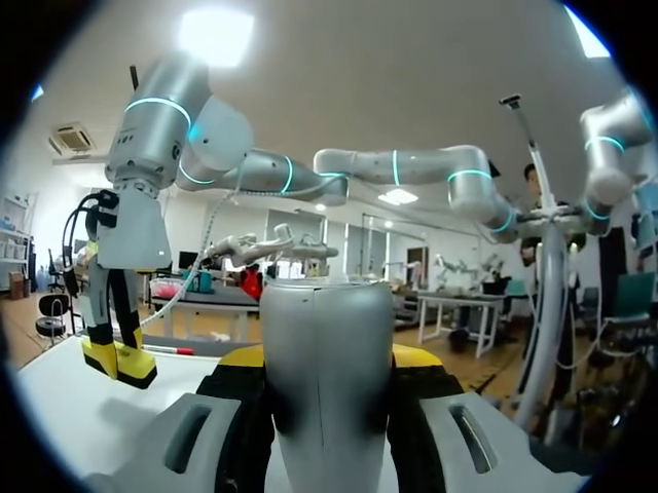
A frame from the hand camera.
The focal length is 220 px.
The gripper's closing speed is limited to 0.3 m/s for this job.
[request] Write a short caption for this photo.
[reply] Robot arms in a bright lab
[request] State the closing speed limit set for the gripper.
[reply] The gripper's closing speed limit is 0.3 m/s.
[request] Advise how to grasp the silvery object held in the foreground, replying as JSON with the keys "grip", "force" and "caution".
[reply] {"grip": "hold it by opposite sides", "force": "gentle but firm", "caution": "keep it upright and avoid squeezing too hard"}
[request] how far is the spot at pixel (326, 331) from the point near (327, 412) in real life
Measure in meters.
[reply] Around 0.033 metres.
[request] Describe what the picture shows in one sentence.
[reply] A wide-angle wrist view shows a smooth silvery object between a gripper's yellow-and-black fingers over a white surface, with jointed robot arms bearing glowing blue rings and a room of tables and equipment behind.
